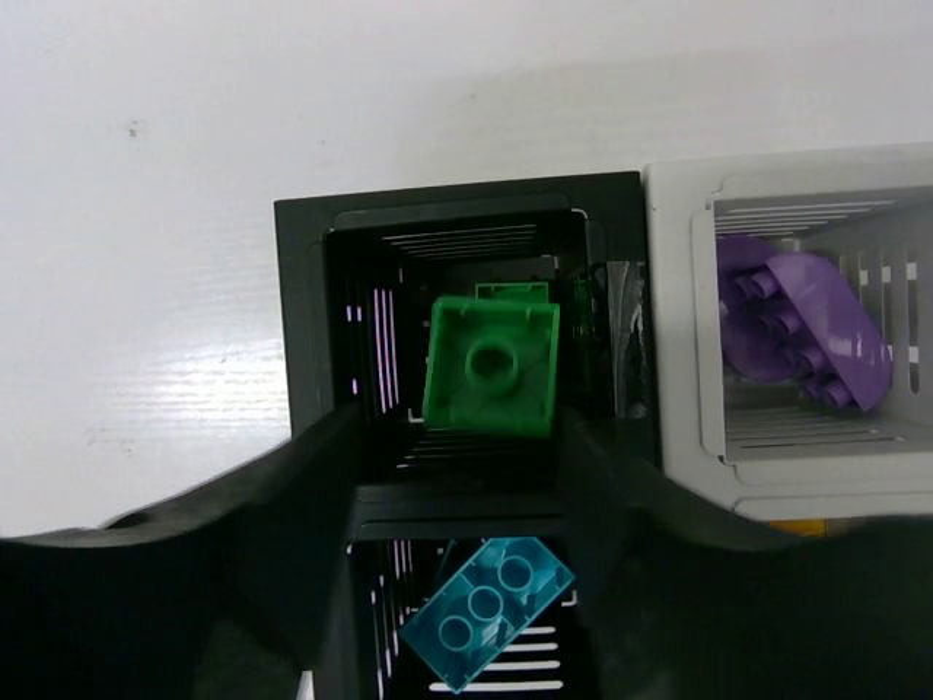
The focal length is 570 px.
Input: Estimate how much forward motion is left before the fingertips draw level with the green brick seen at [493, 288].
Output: 0.098 meters.
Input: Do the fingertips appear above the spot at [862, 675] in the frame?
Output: Yes.
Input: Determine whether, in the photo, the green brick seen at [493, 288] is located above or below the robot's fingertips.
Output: Above.
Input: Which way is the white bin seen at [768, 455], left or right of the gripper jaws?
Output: Right.
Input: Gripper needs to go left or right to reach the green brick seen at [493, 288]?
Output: Right.
